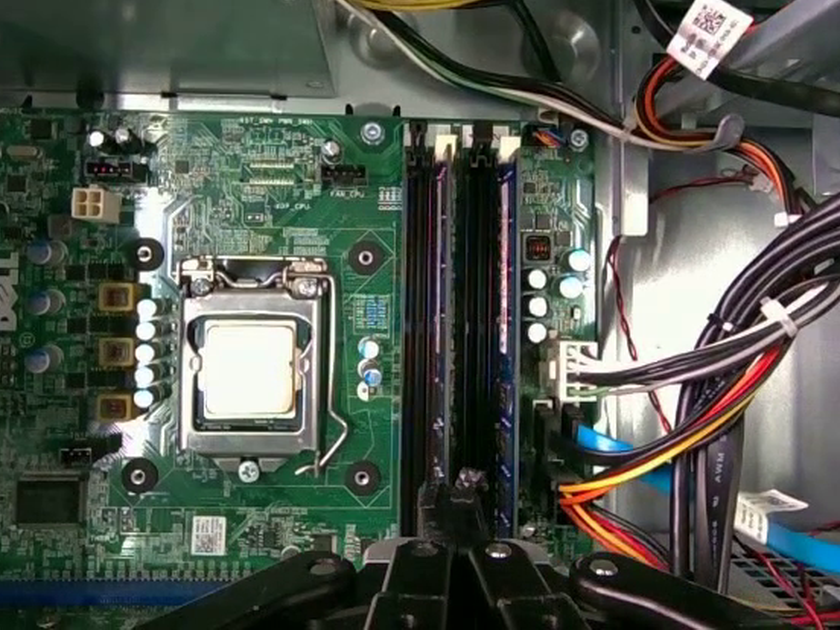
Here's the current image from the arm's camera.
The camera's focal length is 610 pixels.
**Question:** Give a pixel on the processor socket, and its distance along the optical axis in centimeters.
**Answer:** (250, 369), 19.9 centimetres

